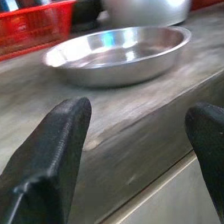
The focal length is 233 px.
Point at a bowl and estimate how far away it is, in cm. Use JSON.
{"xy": [118, 53], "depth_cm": 33.7}
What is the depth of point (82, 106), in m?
0.089
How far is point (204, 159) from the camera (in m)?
0.085
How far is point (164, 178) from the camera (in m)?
0.256
